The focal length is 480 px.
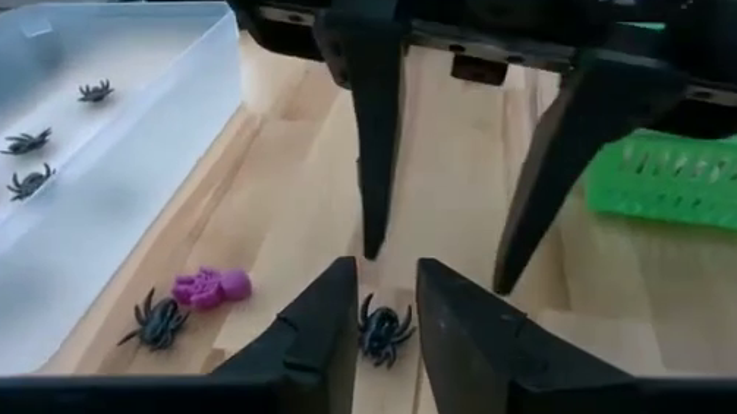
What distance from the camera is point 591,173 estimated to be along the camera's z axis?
0.742 feet

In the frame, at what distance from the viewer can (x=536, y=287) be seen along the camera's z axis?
21.1 centimetres

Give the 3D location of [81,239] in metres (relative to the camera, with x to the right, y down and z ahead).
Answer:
(-0.126, 0.014, 0.201)

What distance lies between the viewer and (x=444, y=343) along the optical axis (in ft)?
0.269

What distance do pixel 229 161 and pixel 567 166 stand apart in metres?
0.207

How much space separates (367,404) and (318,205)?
0.113m

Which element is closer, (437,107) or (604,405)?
(604,405)

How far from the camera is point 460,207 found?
0.250 meters

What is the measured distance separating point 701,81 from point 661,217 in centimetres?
9.8

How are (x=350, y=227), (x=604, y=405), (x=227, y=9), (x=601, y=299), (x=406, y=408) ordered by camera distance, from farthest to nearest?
1. (x=227, y=9)
2. (x=350, y=227)
3. (x=601, y=299)
4. (x=406, y=408)
5. (x=604, y=405)

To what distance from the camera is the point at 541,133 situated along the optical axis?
0.158 meters

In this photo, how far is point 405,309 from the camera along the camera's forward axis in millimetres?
206

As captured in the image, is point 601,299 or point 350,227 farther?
point 350,227

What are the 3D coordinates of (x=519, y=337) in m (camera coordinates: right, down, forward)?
(0.022, 0.019, 0.070)

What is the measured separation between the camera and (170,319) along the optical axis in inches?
8.02

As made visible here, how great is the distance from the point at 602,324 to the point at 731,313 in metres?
0.051

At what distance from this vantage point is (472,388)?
71 mm

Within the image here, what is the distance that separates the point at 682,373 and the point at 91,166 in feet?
0.820

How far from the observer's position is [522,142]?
28.8cm

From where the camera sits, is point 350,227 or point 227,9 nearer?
point 350,227

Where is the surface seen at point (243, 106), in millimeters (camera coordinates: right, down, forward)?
(-91, -74, 339)

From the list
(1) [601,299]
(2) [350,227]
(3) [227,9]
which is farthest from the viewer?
(3) [227,9]

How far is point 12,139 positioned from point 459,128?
0.998ft
